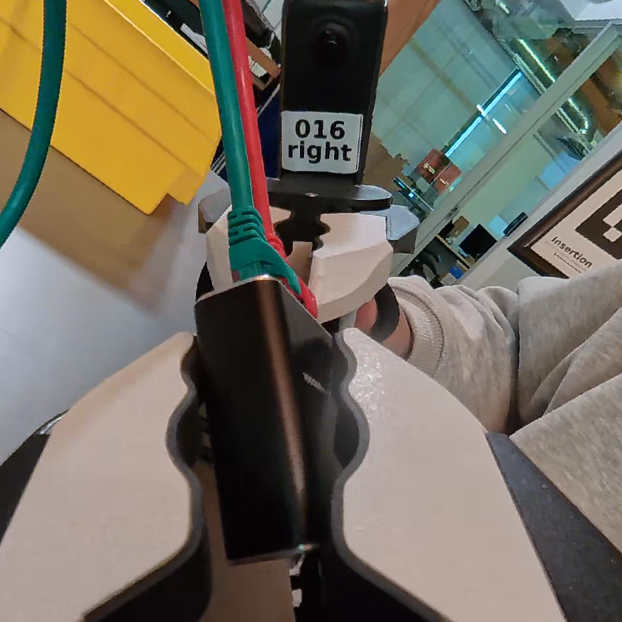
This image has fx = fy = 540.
depth reading for the spot at x=545, y=380 - 40.2 centimetres
depth reading for the black switch seen at x=257, y=433 - 10.9 centimetres
depth reading for the spot at x=55, y=141 - 39.1 centimetres
depth reading for the spot at x=341, y=55 - 25.6 centimetres
depth reading for the spot at x=525, y=159 - 453.8 centimetres
depth reading for the spot at x=113, y=483 - 7.8 centimetres
